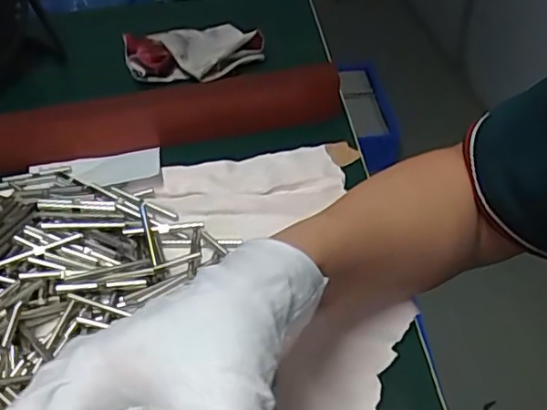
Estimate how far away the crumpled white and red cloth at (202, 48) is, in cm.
57.0
